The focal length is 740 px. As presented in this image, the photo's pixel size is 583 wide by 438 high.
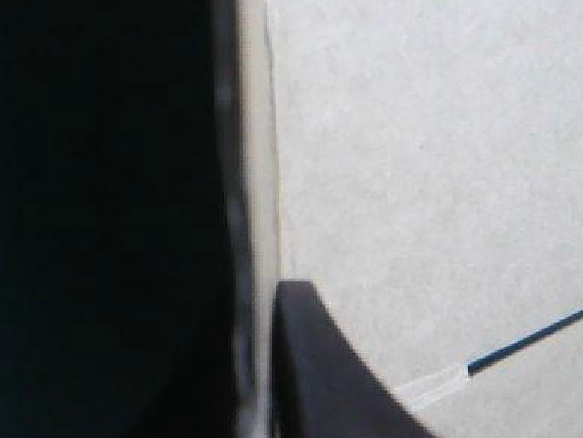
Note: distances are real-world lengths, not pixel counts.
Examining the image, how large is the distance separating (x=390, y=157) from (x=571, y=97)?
6.3 cm

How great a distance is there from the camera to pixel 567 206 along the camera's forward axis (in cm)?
22.5

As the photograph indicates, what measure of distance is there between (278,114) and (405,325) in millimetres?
77

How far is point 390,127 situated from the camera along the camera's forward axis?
7.00 inches

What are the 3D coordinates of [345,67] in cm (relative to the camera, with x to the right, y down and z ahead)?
(1.2, -3.4, 16.4)

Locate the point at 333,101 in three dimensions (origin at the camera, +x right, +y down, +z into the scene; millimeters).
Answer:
(9, -26, 165)

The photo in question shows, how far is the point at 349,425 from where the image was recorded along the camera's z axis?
0.261 feet

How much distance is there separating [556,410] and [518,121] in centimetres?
10.9

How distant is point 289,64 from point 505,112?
7.1 cm

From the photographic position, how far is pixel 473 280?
0.215 m

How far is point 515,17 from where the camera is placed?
187 millimetres

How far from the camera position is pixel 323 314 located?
10.5 centimetres

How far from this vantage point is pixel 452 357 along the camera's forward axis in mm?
221

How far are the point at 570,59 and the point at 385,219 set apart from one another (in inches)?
2.73

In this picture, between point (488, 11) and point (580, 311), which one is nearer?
point (488, 11)

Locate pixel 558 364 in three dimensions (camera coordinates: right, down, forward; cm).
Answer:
(8.4, 4.6, 24.9)

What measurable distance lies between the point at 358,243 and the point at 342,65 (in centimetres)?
4.6

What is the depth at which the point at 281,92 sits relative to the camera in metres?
0.156

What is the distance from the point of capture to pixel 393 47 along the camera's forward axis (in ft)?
0.557
